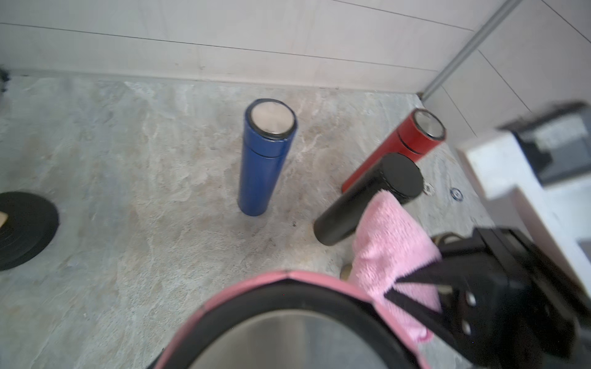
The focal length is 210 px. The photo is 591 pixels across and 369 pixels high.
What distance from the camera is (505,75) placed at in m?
0.570

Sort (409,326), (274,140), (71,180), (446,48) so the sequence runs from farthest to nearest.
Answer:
(446,48), (71,180), (274,140), (409,326)

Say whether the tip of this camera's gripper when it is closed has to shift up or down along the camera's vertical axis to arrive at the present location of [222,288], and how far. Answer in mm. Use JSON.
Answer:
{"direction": "down", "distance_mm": 100}

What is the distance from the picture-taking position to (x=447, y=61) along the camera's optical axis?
2.262 feet

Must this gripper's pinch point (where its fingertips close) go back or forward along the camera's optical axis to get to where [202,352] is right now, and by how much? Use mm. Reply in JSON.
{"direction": "back", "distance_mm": 22}

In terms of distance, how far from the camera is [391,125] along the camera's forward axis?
643 mm

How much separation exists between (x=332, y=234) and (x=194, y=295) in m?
0.255

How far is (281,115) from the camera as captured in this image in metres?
0.242

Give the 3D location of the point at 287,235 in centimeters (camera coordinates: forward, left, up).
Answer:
(41.6, -0.1, -8.0)

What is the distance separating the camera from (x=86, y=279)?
0.311 metres

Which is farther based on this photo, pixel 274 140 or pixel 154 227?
pixel 154 227

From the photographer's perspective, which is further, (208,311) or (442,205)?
(442,205)

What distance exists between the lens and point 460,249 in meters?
0.151

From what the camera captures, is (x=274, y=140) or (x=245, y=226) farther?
(x=245, y=226)

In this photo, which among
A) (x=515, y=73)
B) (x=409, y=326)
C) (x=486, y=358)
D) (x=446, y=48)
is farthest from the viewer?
(x=446, y=48)

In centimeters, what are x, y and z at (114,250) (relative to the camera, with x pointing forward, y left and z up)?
(33.5, 28.0, -8.6)

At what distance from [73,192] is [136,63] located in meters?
0.312

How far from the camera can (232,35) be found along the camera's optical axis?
48.5 centimetres

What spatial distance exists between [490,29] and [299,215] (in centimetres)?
74.4

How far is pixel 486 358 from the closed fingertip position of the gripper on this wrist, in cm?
13.6

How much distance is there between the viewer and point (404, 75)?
701 millimetres

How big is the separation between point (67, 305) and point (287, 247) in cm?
33.7

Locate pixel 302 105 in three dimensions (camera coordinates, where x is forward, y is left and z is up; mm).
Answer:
(583, -43, 231)

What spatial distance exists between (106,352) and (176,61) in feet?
1.811

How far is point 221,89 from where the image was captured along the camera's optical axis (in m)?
0.532

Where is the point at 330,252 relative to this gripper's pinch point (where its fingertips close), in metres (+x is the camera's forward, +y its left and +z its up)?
(0.328, -0.088, -0.065)

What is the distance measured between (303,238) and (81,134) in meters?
0.471
